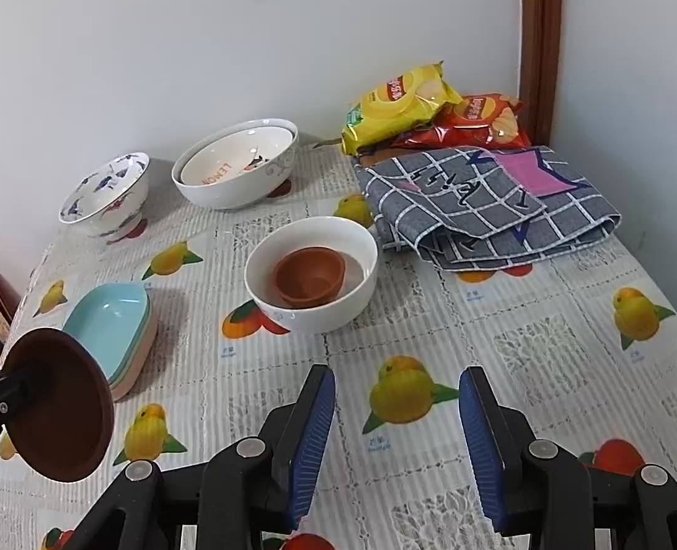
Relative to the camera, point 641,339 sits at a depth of 10.7 in.
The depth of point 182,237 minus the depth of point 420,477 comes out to 10.1 in.
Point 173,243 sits 19.6 in from the camera.
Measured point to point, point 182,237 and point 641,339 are 22.2 in apart.
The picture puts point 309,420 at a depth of 3.5 in.
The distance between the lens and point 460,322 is 13.2 in.
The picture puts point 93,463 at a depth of 5.2 in.
